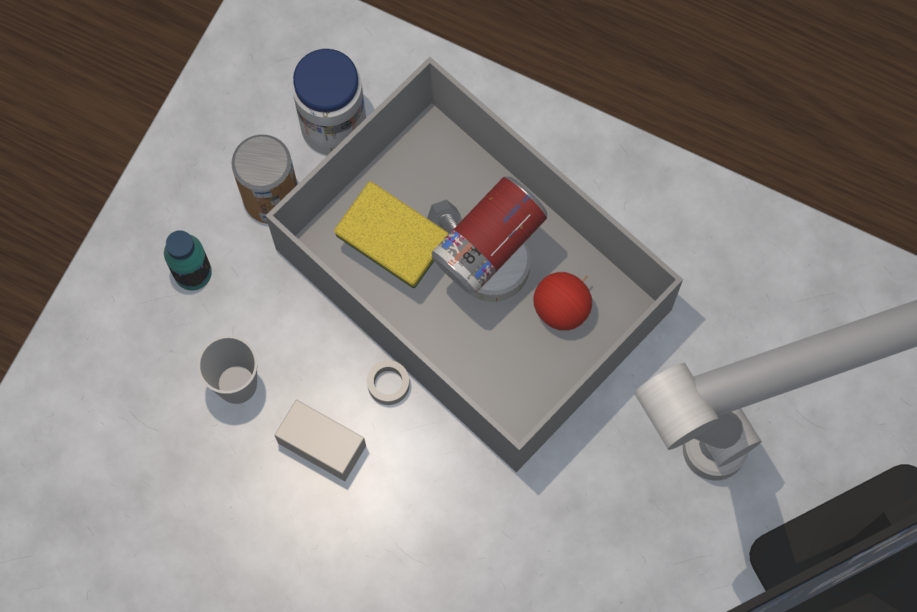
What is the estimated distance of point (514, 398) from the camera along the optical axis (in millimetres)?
2145

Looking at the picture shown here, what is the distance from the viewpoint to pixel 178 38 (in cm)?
304.4

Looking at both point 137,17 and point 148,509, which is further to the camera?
point 137,17

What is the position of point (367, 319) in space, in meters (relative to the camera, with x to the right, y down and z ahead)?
(-0.101, 0.015, 2.100)

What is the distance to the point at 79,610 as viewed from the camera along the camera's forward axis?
2.082m

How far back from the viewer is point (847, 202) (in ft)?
9.720

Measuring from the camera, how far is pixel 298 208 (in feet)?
7.004

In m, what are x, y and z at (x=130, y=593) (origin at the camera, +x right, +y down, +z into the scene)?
(-0.359, 0.315, 2.088)

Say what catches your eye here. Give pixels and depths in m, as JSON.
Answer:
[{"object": "can", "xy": [263, 174], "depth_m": 2.094}, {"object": "sponge", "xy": [390, 233], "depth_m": 2.127}]

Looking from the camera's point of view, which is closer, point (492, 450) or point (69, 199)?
point (492, 450)

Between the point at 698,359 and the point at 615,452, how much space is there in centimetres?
14.4

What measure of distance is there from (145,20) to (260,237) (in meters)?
0.970

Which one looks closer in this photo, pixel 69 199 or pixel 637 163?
pixel 637 163

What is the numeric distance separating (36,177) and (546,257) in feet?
3.627

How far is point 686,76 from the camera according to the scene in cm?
302.3

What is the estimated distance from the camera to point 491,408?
2.141 meters

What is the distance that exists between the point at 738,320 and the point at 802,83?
95.1 cm

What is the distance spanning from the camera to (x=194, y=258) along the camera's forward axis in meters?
2.106
